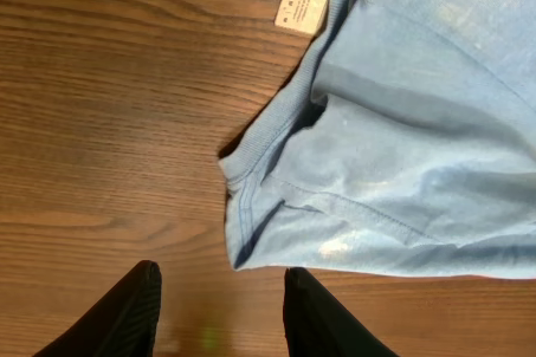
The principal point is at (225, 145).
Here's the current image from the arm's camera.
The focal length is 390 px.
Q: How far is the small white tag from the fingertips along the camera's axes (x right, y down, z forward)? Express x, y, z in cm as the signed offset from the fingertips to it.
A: (4.1, -10.4, 10.8)
